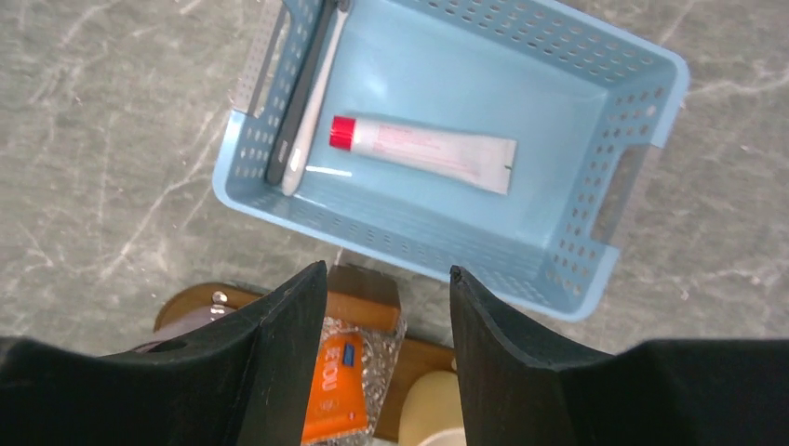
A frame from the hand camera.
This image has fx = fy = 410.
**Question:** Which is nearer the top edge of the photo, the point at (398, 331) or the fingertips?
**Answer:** The fingertips are closer to the top edge than the point at (398, 331).

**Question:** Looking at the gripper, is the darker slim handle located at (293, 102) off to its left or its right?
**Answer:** It's left for the darker slim handle located at (293, 102).

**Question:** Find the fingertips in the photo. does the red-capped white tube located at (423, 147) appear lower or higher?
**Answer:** The red-capped white tube located at (423, 147) is higher in the photo.

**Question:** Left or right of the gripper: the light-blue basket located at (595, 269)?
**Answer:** I'm going with right.

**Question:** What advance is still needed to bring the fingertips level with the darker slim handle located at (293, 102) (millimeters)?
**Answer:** It's 217 millimeters.

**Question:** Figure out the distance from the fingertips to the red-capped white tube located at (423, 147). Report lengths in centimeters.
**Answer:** Close to 21 centimeters.

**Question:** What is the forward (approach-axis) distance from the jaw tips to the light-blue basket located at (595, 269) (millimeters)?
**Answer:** Still 87 millimeters.

